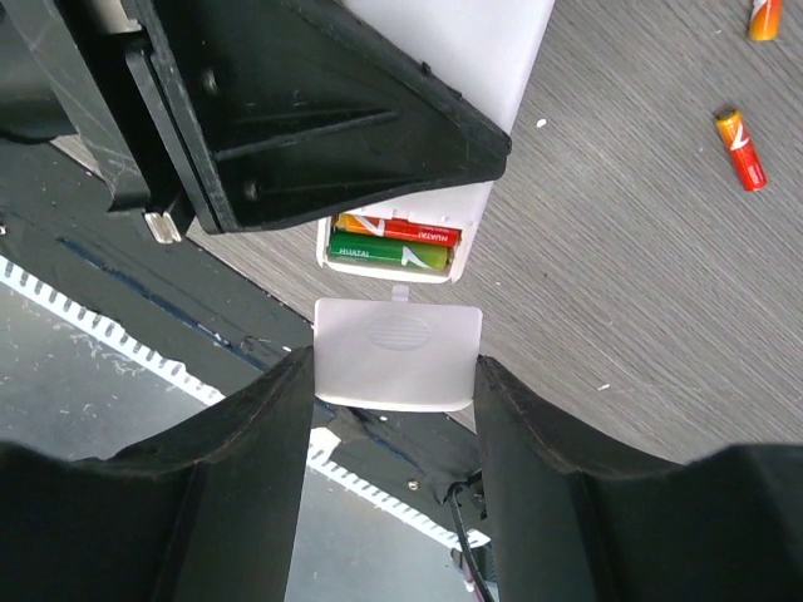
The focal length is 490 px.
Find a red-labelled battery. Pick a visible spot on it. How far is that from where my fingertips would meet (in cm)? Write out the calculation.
Where the fingertips would meet: at (394, 360), depth ≈ 14.9 cm
Red-labelled battery: at (734, 134), depth ≈ 23.1 cm
Ahead = object depth - fingertip depth = 23.1 - 14.9 = 8.2 cm
Right of the fingertips ≈ 16.0 cm
Down from the fingertips ≈ -9.7 cm
Total distance = √(ahead² + right² + down²) = √(8.2² + 16.0² + (-9.7)²) = 20.4 cm
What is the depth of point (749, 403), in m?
0.328
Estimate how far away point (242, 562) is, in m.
0.076
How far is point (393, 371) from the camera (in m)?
0.145
